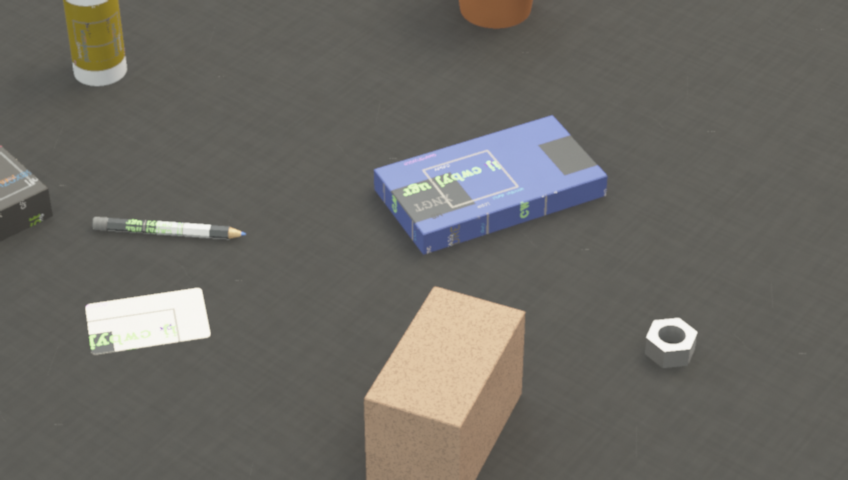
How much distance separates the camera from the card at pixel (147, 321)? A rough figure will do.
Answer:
~1.4 meters
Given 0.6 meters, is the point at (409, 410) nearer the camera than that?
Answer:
no
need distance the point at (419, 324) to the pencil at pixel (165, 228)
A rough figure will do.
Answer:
~0.3 meters
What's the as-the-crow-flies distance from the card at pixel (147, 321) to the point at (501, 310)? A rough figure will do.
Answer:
~0.3 meters
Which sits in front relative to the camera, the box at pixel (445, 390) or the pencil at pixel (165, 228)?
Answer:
the box
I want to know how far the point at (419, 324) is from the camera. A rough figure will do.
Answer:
~1.3 meters
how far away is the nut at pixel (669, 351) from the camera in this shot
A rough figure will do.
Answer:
~1.3 meters
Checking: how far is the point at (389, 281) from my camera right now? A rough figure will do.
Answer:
~1.4 meters
